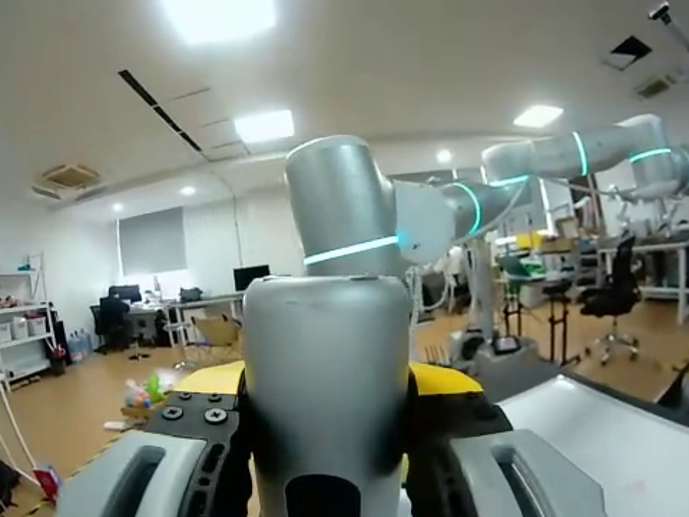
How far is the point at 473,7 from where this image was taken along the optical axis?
1.429m

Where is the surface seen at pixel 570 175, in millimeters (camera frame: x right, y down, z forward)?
(517, -176, 529)

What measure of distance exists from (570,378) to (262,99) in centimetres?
288.5

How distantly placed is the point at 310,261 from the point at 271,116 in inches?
115.29

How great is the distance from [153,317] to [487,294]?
492.8cm

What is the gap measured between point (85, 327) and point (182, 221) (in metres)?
2.631

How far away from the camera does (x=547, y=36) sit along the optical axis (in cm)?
161.3

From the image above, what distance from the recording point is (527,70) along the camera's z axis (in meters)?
2.208

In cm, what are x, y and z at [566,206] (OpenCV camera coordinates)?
(360.6, -75.5, 389.9)

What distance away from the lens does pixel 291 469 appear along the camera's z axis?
7.3 centimetres

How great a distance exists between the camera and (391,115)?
10.512ft

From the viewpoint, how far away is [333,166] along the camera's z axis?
0.875 ft

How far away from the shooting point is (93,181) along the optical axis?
2959 millimetres

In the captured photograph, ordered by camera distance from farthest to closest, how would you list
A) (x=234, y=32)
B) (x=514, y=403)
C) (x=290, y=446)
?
(x=234, y=32), (x=514, y=403), (x=290, y=446)

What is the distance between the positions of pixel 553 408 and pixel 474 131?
4298mm

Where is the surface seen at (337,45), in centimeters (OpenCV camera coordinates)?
(-4.0, -156.7, 183.4)

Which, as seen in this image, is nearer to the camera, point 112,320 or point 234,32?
point 234,32

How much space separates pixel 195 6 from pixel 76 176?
3.021 metres

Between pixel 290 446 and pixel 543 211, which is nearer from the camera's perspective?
pixel 290 446

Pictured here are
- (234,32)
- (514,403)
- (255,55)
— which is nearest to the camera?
(514,403)

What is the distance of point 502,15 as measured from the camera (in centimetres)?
146.2

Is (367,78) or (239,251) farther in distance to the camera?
(239,251)

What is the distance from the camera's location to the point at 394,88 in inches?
101.81
